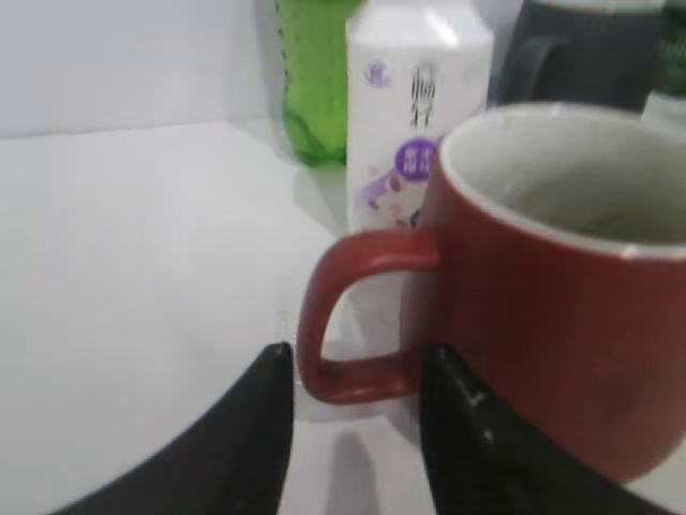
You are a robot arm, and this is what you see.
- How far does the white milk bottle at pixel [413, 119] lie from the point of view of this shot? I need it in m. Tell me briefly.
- Estimated at 0.210 m.
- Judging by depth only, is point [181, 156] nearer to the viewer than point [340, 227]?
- No
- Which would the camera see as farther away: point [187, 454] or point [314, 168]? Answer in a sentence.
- Point [314, 168] is the farther one.
